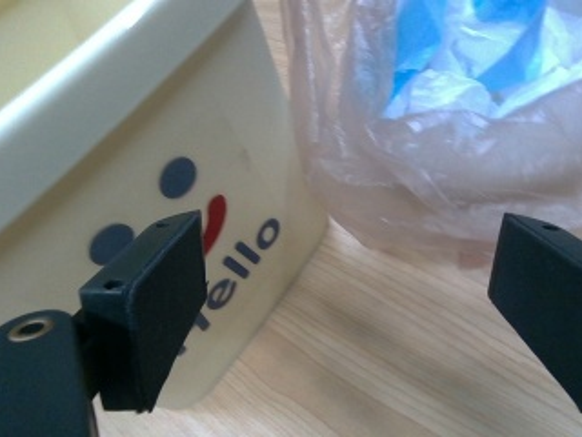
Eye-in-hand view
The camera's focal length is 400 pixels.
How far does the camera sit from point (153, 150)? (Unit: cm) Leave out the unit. 11.7
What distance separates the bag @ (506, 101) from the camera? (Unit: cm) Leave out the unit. 14.9
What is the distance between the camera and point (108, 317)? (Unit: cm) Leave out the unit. 6.6
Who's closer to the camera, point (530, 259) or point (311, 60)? point (530, 259)
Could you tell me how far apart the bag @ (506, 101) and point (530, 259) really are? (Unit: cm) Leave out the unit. 9.2
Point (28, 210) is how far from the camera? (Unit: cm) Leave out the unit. 9.7
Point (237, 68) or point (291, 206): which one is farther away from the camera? point (291, 206)
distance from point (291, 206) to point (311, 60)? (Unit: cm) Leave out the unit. 6.5
